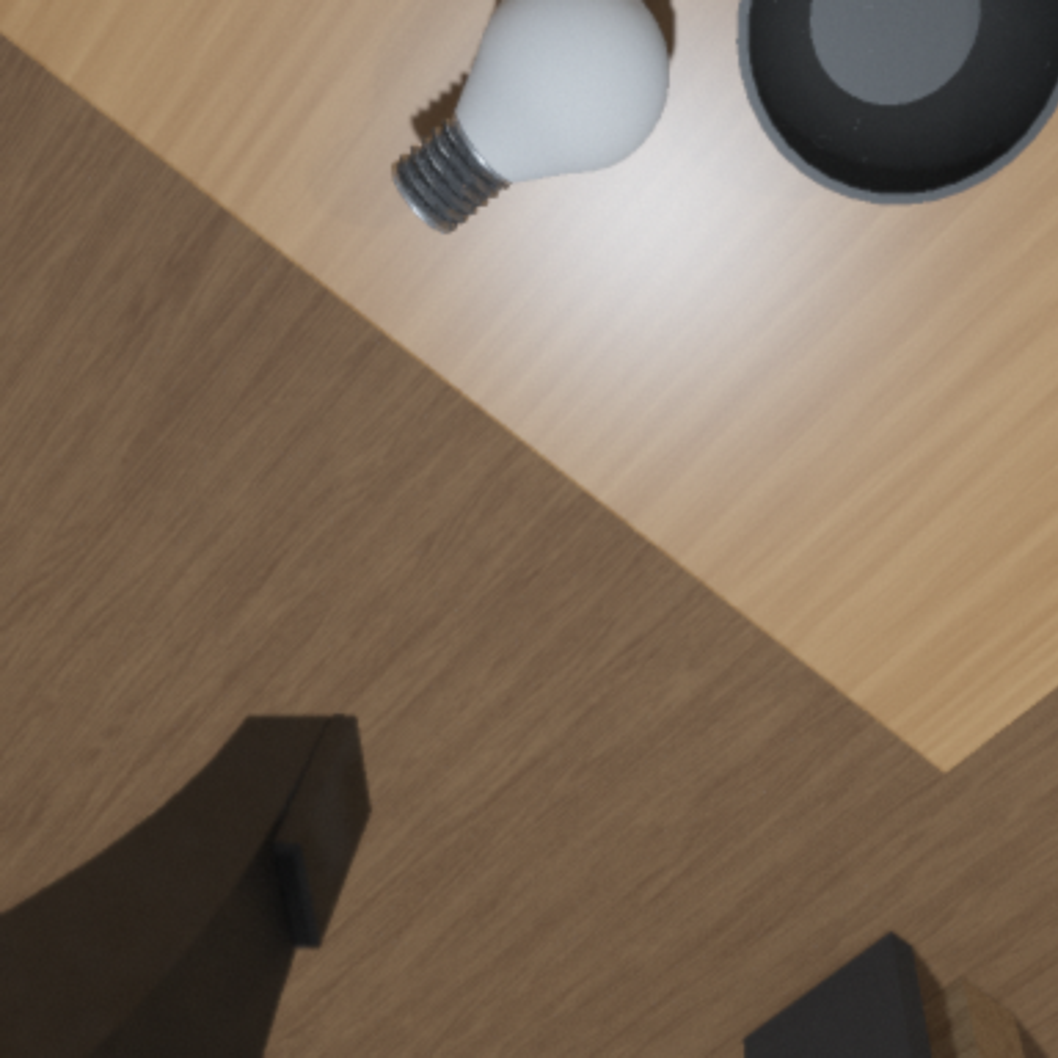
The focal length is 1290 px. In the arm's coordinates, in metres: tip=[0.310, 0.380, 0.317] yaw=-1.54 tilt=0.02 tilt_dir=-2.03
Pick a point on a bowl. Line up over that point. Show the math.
Bowl: at (905, 86)
Going straight down, the gripper lands at: (716, 89)
Error right in the picture ≈ 0.055 m
Error up in the picture ≈ 0.001 m
Picture right, in the arm's axes = (cos(yaw), sin(yaw)) = (cos(-1.54), sin(-1.54)) = (0.031, -1.000)
Picture up, in the arm's axes = (-sin(yaw), cos(yaw)) = (1.000, 0.031)
Move = error right * picture right + error up * picture up = 0.055 * (0.031, -1.000) + 0.001 * (1.000, 0.031) = (0.003, -0.055) m
Goal = tip + move = (0.310, 0.380) + (0.003, -0.055) = (0.313, 0.325) m
Distance to move = sqrt(0.003^2 + (-0.055)^2) = 0.055 m
Lined up before moving (within 0.02 m)? 0.055 >= 0.02, so no
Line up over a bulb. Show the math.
Bulb: at (541, 106)
Going straight down, the gripper lands at: (716, 89)
Error right in the picture ≈ -0.046 m
Error up in the picture ≈ 0.004 m
Picture right, in the arm's axes = (cos(yaw), sin(yaw)) = (cos(-1.54), sin(-1.54)) = (0.031, -1.000)
Picture up, in the arm's axes = (-sin(yaw), cos(yaw)) = (1.000, 0.031)
Move = error right * picture right + error up * picture up = -0.046 * (0.031, -1.000) + 0.004 * (1.000, 0.031) = (0.003, 0.046) m
Goal = tip + move = (0.310, 0.380) + (0.003, 0.046) = (0.313, 0.426) m
Distance to move = sqrt(0.003^2 + 0.046^2) = 0.046 m
Lined up before moving (within 0.02 m)? 0.046 >= 0.02, so no
